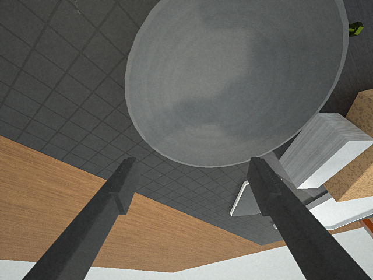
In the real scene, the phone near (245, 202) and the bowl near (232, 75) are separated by 11.6 in, point to point.
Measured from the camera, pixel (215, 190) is 12.7 in away.
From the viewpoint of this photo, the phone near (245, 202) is 13.9 in away.
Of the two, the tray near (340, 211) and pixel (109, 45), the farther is the tray near (340, 211).
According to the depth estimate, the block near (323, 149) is 7.4 in from the camera.
